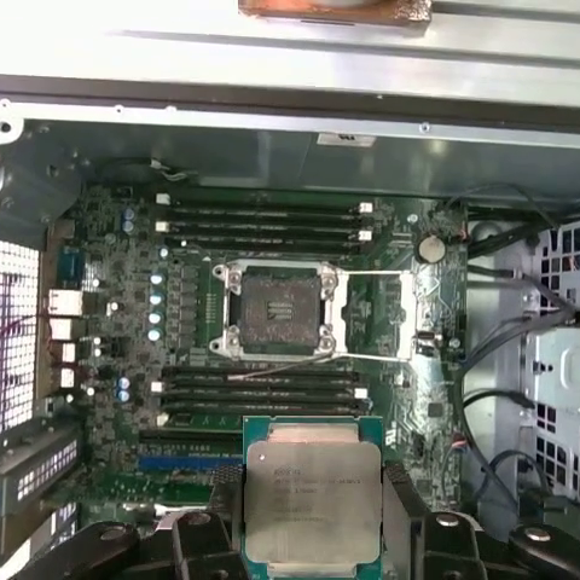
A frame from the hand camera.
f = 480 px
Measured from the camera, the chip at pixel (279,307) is 36.0 cm away.
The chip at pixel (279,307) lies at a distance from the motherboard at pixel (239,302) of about 3.0 cm.
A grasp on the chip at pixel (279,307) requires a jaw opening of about 5.8 cm.
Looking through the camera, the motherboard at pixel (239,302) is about 35.8 cm away.
